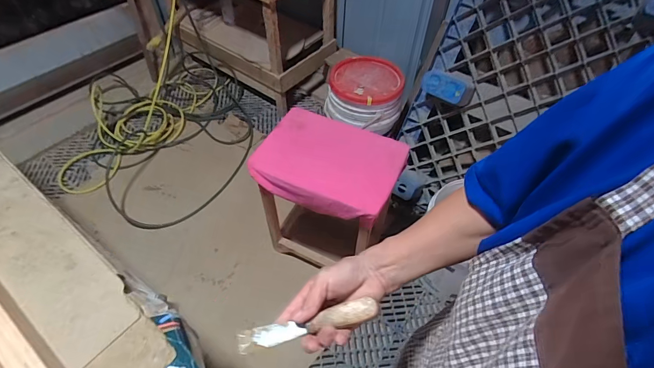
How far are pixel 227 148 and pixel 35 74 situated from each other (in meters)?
0.957

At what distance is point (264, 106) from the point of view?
1.996m

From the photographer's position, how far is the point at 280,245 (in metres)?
1.405

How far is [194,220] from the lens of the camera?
4.897 feet

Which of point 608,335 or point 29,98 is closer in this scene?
point 608,335

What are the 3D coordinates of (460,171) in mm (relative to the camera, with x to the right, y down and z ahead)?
(593, -54, 1586)

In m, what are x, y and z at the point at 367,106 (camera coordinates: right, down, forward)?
(0.159, -0.305, 1.398)

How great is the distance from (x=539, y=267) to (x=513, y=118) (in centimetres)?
130.4

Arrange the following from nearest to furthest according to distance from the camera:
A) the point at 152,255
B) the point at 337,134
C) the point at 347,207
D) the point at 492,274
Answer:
the point at 492,274 < the point at 347,207 < the point at 337,134 < the point at 152,255

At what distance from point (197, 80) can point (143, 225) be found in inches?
38.97

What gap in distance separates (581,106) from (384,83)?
1.234 metres

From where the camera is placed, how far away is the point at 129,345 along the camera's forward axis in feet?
1.669

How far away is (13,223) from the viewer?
2.056 ft

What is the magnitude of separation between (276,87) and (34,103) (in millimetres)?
1196

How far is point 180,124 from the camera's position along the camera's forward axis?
1.908 metres

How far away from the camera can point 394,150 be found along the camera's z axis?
3.597 ft

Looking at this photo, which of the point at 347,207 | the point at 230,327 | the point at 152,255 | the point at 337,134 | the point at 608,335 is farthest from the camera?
the point at 152,255

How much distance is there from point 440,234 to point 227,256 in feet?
3.847

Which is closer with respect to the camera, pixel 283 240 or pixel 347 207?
pixel 347 207

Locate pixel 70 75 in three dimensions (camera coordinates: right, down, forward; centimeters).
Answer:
(-130.1, -55.3, 180.8)

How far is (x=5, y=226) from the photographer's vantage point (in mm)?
621

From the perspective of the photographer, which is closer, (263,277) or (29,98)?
(263,277)

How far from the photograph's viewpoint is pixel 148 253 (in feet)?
4.771
